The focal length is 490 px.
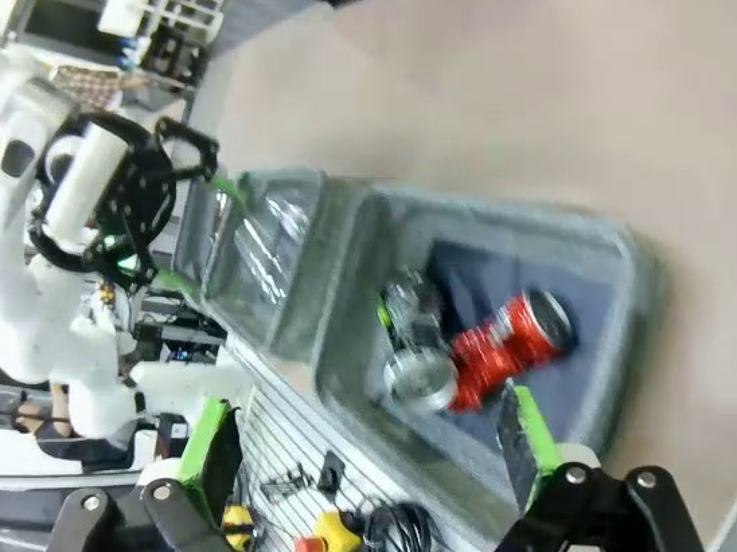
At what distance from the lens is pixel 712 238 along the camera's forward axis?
28.3 centimetres

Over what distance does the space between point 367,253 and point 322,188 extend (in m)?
0.089

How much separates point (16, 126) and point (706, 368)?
0.517 m

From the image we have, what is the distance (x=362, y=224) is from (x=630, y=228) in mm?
248

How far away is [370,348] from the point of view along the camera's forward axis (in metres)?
0.522

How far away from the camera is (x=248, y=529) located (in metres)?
0.928

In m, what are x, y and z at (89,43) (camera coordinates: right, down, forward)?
(-3.249, -2.732, 4.581)

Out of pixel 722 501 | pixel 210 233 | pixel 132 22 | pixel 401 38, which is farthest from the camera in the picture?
pixel 132 22

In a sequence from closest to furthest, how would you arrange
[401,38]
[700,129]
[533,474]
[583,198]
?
[533,474] → [700,129] → [583,198] → [401,38]

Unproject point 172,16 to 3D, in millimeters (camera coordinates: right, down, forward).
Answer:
(-2188, -2932, 4637)

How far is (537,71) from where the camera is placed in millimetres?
426

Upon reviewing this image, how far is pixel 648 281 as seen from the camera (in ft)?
0.953

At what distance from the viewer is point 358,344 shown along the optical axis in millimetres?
515

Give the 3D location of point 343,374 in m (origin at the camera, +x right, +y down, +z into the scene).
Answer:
(-0.026, 0.104, 0.509)

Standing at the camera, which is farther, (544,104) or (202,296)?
(202,296)

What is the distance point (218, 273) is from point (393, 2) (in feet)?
1.632

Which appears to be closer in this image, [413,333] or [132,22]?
[413,333]

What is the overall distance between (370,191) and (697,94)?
0.304 metres

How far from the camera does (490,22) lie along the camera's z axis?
0.481 meters

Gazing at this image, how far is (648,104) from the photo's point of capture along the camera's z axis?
330mm

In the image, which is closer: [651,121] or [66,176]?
[66,176]

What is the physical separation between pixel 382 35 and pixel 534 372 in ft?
1.690

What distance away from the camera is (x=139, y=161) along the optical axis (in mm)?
365
